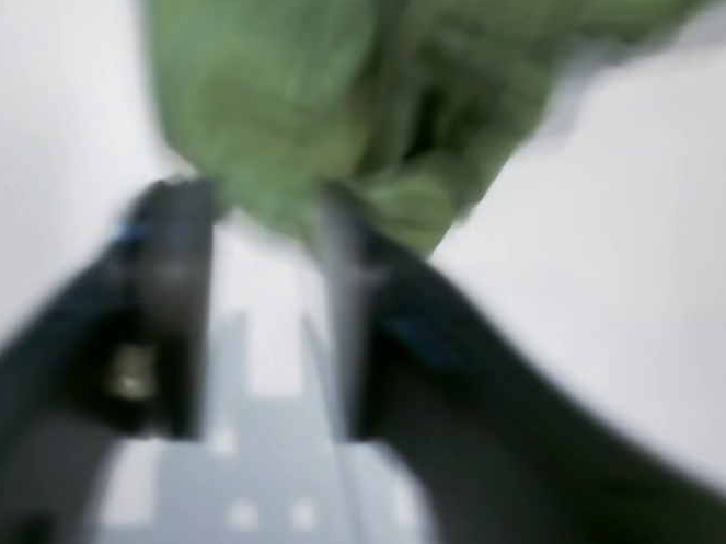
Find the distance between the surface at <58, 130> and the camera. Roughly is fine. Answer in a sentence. In this image, the depth of the surface at <58, 130> is roughly 23 cm.
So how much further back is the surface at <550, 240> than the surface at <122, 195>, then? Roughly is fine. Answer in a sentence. The additional distance from the camera to the surface at <550, 240>, beyond the surface at <122, 195>, is 4 cm.
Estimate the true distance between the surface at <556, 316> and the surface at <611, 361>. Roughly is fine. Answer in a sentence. The real-world distance between the surface at <556, 316> and the surface at <611, 361> is approximately 3 cm.
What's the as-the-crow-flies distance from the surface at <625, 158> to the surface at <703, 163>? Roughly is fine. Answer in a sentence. The surface at <703, 163> lies at a distance from the surface at <625, 158> of about 3 cm.
